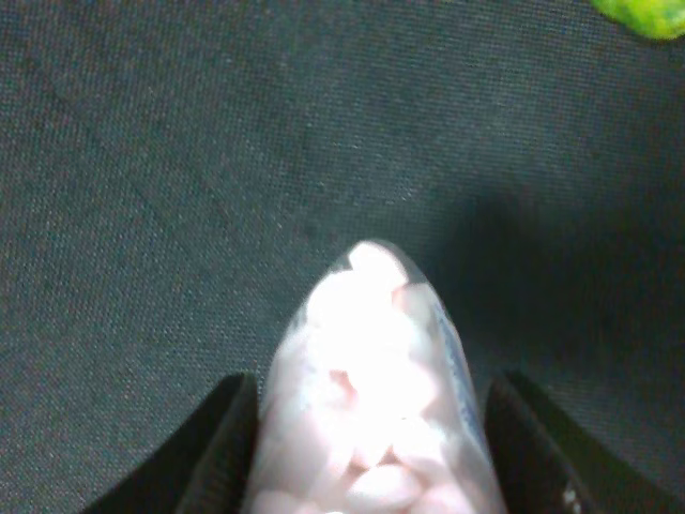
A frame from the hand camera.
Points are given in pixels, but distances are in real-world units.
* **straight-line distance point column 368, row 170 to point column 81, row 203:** 9.9 centimeters
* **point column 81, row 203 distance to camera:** 22.2 centimeters
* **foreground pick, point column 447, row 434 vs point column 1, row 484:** Point column 447, row 434
